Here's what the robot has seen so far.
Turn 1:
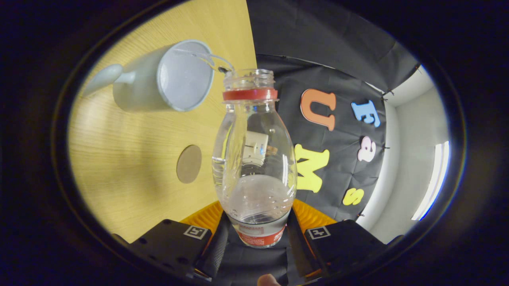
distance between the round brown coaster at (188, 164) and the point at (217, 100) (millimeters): 263
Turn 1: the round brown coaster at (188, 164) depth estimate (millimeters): 321
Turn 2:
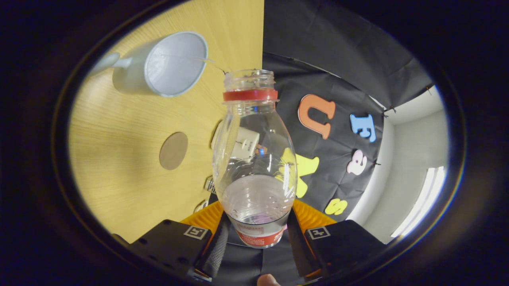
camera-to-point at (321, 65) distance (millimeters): 779
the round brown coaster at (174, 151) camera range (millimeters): 303
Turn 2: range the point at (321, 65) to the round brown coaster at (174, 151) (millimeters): 1207
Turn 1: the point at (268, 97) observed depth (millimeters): 74
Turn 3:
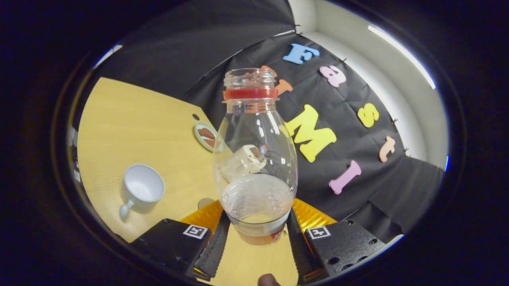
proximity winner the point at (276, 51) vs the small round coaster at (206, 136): small round coaster at (206, 136)
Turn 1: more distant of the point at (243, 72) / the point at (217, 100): point at (217, 100)
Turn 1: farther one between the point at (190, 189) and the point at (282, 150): point at (190, 189)
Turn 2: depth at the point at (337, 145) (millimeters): 898
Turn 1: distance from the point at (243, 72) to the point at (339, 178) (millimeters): 1072
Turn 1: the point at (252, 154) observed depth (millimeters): 78
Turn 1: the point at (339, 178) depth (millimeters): 854
